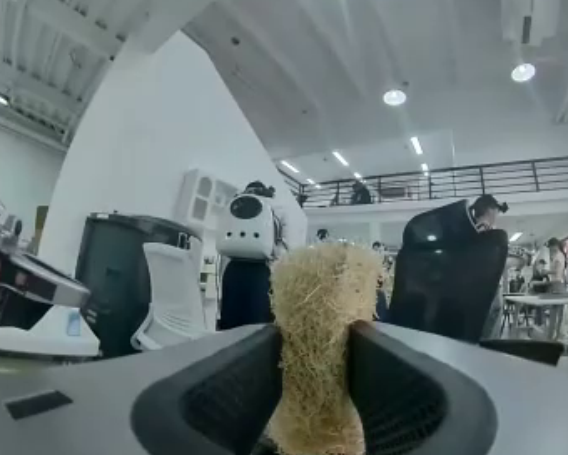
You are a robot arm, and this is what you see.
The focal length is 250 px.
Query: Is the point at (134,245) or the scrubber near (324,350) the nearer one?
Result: The scrubber near (324,350).
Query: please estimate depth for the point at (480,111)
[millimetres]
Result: About 4249 millimetres from the camera.
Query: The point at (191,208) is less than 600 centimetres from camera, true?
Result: Yes
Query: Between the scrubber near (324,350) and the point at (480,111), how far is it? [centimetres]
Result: Best guess: 655.2 centimetres.
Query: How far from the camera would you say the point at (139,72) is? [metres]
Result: The depth is 1.652 metres.
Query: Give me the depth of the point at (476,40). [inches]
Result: About 118.7 inches.
